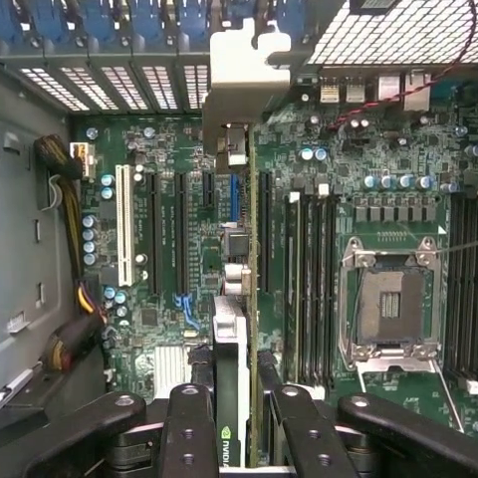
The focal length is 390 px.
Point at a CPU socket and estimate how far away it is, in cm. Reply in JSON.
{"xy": [390, 304], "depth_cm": 29.6}
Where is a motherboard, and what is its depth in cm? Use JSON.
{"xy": [370, 201], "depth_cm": 29.0}
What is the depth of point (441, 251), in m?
0.28
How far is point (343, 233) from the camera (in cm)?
29.2
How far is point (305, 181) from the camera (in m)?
0.29
